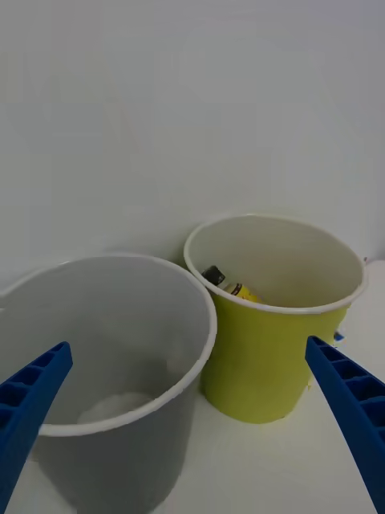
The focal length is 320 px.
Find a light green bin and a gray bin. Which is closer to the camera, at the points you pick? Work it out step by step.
Light green bin: at (273, 377), depth ≈ 36.0 cm
Gray bin: at (120, 377), depth ≈ 44.2 cm
Compare the depths: 36.0 < 44.2
Closer to the camera: light green bin
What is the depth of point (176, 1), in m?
0.298
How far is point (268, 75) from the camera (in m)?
0.387
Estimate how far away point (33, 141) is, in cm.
28.4
